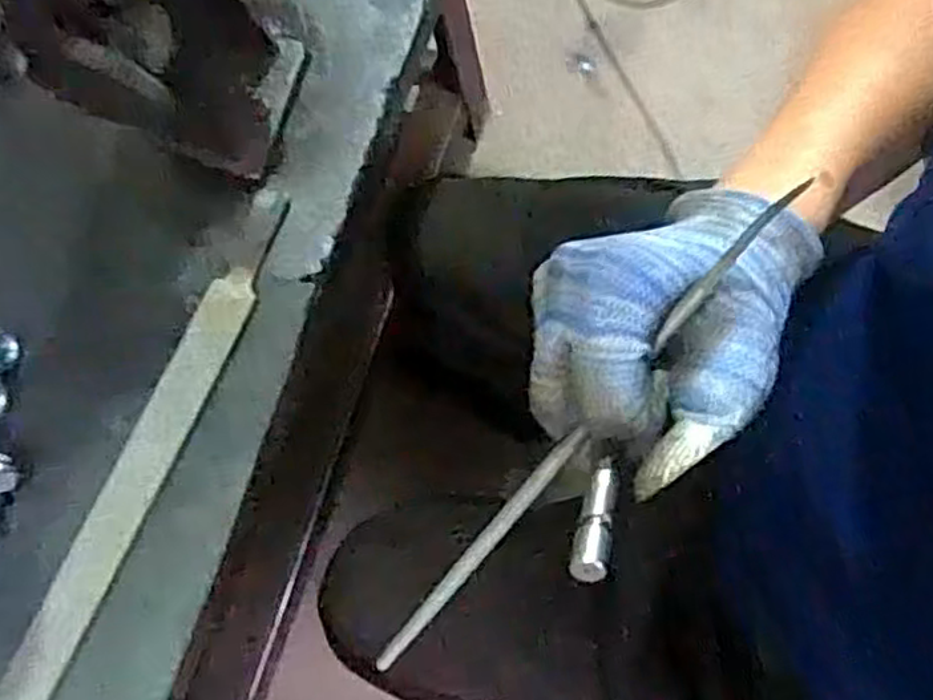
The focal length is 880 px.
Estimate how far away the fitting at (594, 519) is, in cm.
26.8
